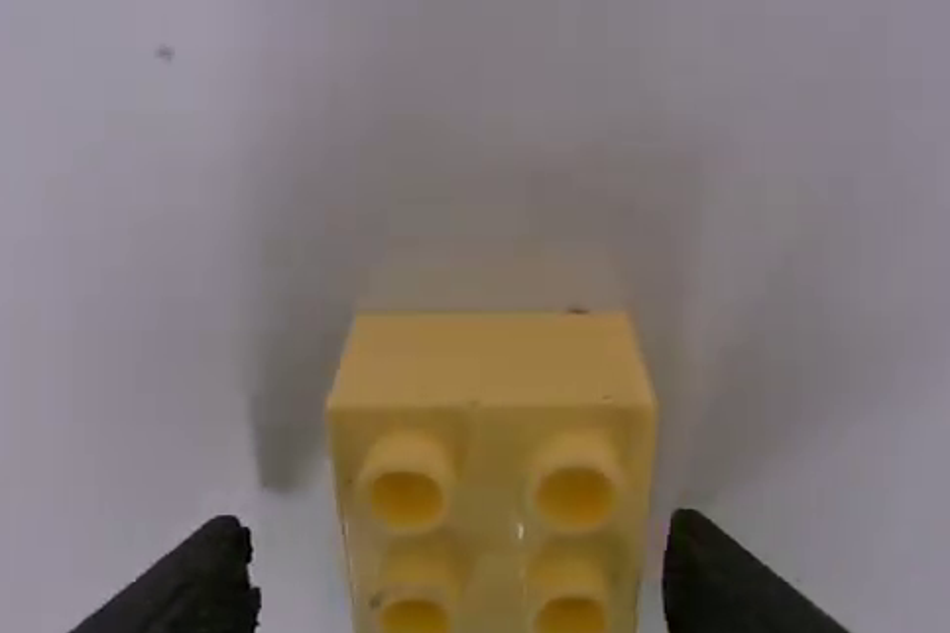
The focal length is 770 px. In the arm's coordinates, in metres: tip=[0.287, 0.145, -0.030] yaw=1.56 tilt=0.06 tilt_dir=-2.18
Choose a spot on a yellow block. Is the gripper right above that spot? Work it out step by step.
Yellow block: pixel (490, 486)
Spot straight below the gripper: (458, 558)
Gap right in the picture ≈ 0.004 m
Gap up in the picture ≈ 0.021 m
Picture right, in the arm's axes = (cos(yaw), sin(yaw)) = (cos(1.56), sin(1.56)) = (0.011, 1.000)
Picture up, in the arm's axes = (-sin(yaw), cos(yaw)) = (-1.000, 0.011)
Move = gap right × picture right + gap up × picture up = 0.004 × (0.011, 1.000) + 0.021 × (-1.000, 0.011) = (-0.021, 0.004) m
Target = tip + move = (0.287, 0.145) + (-0.021, 0.004) = (0.266, 0.149) m
Distance to move = √((-0.021)² + 0.004²) = 0.021 m
Lined up (within 0.02 m)? 0.021 ≥ 0.02, so no
